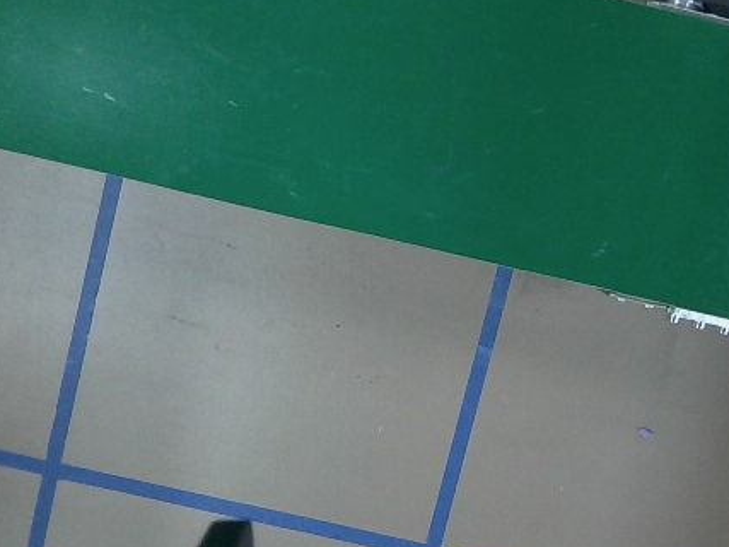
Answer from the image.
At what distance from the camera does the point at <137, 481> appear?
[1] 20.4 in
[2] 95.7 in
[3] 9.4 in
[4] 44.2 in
1

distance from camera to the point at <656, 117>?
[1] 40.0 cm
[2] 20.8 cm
1

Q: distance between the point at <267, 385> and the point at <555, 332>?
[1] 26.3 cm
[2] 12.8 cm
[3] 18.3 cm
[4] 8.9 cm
3

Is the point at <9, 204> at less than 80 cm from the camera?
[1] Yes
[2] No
1

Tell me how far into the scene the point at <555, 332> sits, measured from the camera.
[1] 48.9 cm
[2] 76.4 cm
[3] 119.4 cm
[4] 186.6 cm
1

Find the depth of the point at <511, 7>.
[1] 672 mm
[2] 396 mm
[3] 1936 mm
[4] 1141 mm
2

